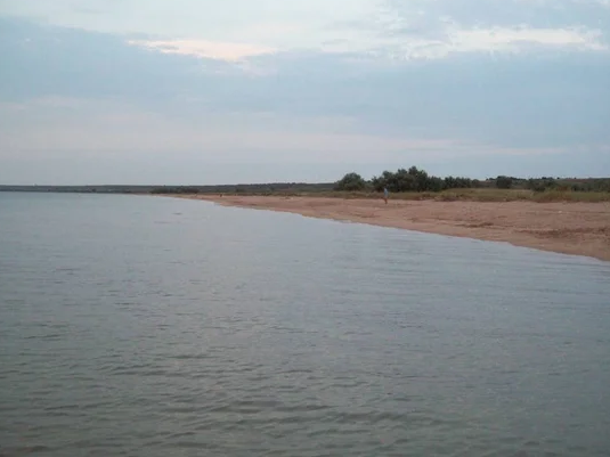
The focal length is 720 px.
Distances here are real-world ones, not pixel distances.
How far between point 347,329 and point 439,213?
106 feet

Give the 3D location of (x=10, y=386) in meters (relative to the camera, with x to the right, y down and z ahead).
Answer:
(-3.34, 1.80, 8.12)

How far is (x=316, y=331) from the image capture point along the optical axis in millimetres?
11270

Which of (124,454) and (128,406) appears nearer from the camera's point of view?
(124,454)

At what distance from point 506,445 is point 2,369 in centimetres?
598

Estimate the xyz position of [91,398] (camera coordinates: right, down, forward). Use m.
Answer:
(-2.32, 1.85, 7.79)

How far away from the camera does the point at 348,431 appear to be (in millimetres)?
7026

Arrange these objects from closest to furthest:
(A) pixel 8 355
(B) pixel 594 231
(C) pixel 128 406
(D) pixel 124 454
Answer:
(D) pixel 124 454
(C) pixel 128 406
(A) pixel 8 355
(B) pixel 594 231

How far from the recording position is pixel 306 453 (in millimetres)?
6471

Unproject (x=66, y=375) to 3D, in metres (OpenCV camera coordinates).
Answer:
(-2.87, 1.77, 8.61)

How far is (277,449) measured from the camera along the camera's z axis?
6.53 m

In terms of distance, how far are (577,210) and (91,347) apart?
1313 inches

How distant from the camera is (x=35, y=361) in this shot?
9.17 m

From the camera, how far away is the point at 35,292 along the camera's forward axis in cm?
1468

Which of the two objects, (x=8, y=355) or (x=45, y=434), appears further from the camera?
(x=8, y=355)

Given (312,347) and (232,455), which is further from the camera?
(312,347)

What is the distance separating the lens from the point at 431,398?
803 centimetres

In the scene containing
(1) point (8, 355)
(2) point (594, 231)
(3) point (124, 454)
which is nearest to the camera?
(3) point (124, 454)

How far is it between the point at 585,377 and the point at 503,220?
26425mm

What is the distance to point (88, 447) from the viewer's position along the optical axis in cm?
647

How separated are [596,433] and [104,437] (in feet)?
15.7

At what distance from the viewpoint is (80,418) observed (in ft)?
23.5

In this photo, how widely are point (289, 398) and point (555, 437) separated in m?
2.78
